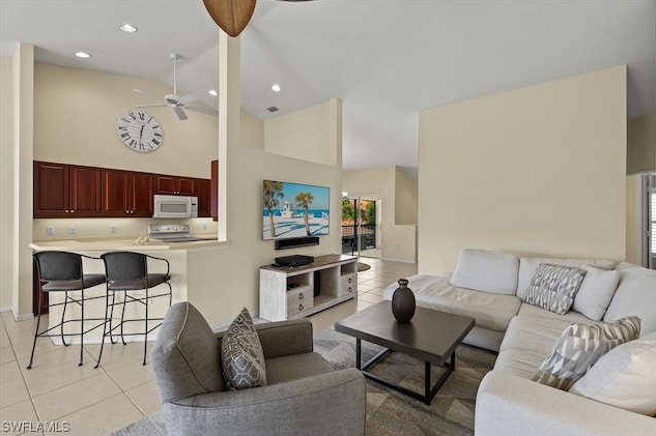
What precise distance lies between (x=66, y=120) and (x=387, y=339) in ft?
17.3

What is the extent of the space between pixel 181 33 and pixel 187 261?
284cm

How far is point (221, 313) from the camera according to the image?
3.27 metres

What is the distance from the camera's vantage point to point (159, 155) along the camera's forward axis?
5.16 m

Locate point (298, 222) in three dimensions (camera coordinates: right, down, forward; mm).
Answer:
(-414, 60, 4159)

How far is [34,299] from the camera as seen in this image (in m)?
3.63

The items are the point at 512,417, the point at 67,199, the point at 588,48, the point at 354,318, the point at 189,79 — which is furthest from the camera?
the point at 189,79

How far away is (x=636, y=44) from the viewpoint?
9.49 ft

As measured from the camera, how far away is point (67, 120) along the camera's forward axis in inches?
167

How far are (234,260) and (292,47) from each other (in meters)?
2.79

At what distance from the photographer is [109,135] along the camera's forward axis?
15.1ft

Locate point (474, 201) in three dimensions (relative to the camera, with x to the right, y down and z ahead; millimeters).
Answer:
(2092, -236, 4133)

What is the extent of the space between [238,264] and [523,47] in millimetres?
4028

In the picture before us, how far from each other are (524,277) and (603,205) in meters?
1.35

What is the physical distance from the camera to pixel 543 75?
349 cm

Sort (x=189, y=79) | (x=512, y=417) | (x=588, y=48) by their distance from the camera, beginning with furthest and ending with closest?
(x=189, y=79) > (x=588, y=48) > (x=512, y=417)

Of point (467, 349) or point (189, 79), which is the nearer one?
point (467, 349)

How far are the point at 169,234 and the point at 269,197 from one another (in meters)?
2.38

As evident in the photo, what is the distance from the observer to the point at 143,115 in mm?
4955

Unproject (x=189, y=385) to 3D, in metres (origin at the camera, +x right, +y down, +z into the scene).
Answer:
(-0.51, 0.62, 1.07)

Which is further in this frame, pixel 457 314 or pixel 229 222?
pixel 229 222

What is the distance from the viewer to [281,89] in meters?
4.80

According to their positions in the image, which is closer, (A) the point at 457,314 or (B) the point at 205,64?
(A) the point at 457,314
